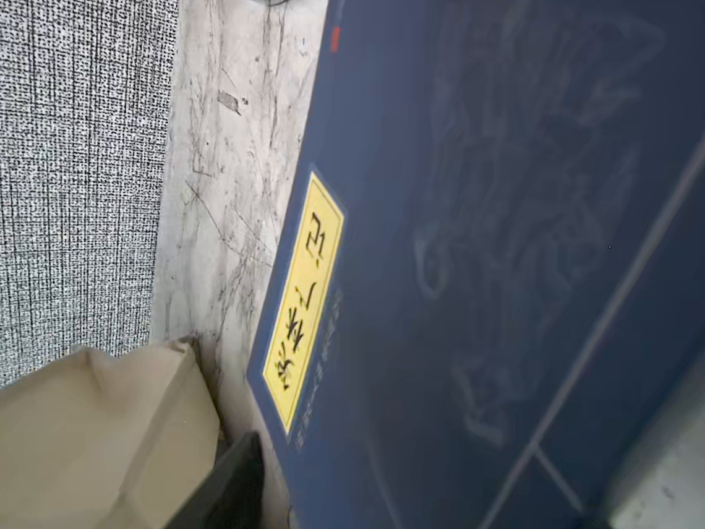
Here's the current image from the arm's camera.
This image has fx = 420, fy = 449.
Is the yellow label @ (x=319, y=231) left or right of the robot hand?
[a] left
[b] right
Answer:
a
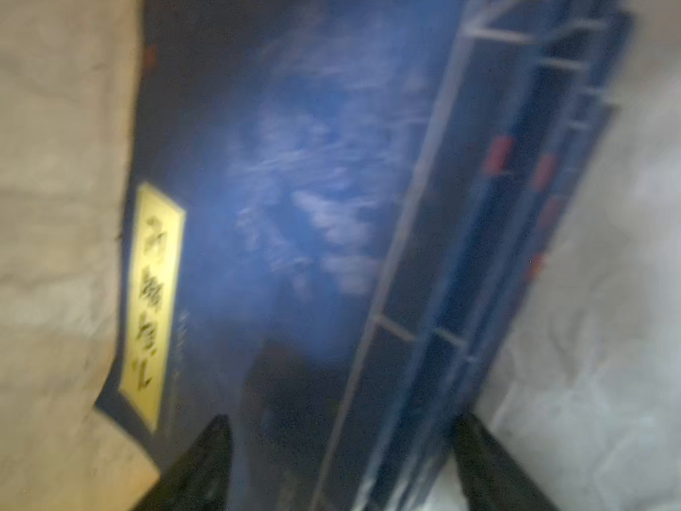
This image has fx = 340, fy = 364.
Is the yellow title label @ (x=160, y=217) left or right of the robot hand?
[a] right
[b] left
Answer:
b
